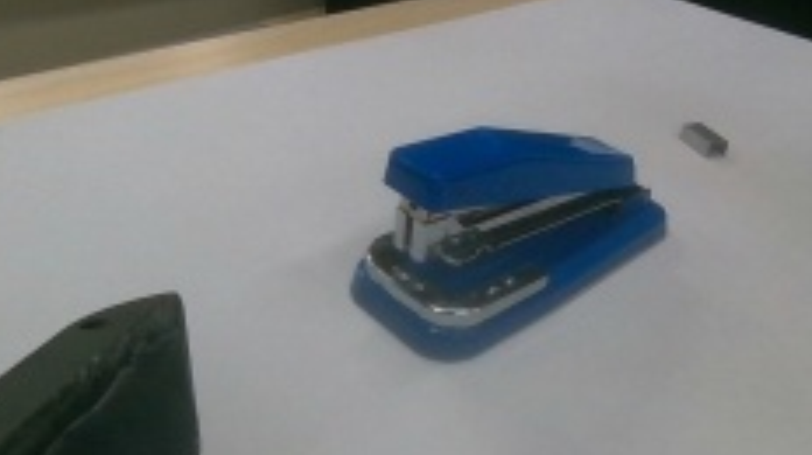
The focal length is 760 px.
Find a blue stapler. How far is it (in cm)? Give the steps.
Position in the image: (526, 211)
Opposite edges: (359, 297), (609, 148)
Span in pixels = sqrt((609 - 359)^2 + (297 - 148)^2) = 291 px
Physical span ≈ 10.9 cm
Depth = focal length * physical span / span in pixels = 760 * 10.9 / 291 = 28.5 cm
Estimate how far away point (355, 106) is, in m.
0.403
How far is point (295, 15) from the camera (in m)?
1.818
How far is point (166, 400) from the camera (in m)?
0.079
